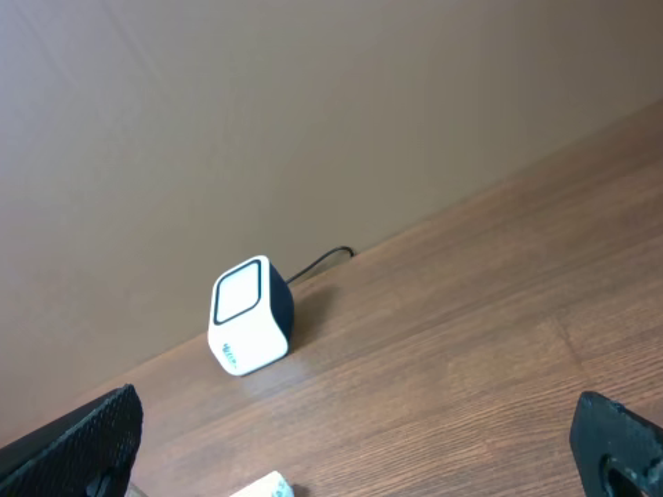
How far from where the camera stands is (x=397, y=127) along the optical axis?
563mm

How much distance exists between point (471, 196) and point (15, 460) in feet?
1.939

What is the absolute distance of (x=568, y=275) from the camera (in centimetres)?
36.6

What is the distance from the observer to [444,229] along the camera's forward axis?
55.7 cm

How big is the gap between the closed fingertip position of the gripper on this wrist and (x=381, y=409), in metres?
0.287

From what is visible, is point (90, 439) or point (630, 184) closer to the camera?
point (90, 439)

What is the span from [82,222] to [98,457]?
25.74 inches

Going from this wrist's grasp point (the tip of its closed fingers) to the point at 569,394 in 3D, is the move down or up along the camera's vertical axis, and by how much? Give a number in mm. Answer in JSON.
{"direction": "down", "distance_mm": 59}

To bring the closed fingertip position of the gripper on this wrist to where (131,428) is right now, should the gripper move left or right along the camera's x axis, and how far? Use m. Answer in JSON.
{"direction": "left", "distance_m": 0.046}

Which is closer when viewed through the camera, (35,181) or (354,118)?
(354,118)

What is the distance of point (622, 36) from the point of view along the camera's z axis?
496mm

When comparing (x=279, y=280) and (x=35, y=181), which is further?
(x=35, y=181)

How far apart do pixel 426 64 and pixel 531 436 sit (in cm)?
42.3

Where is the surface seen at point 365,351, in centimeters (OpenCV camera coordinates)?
(3.4, 10.1, 44.0)

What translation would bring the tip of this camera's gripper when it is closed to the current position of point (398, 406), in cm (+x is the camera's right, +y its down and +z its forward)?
(4.9, 9.2, 26.0)

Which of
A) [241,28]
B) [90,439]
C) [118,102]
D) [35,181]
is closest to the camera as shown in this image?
[90,439]

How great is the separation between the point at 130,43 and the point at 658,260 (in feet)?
1.919

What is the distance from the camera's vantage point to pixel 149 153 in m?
0.598

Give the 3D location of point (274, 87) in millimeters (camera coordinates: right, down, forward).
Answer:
(-69, -196, 550)

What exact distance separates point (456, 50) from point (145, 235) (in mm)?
485

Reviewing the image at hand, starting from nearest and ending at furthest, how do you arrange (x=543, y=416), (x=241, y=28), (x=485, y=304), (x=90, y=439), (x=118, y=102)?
1. (x=90, y=439)
2. (x=543, y=416)
3. (x=485, y=304)
4. (x=241, y=28)
5. (x=118, y=102)

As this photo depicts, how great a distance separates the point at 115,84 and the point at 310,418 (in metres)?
0.458

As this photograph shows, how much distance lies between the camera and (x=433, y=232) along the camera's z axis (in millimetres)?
567

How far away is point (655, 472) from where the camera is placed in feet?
0.218

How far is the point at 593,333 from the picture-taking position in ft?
0.997

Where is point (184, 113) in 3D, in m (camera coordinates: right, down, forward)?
(-0.184, -0.169, 0.571)

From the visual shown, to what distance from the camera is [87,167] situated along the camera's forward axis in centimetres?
61.3
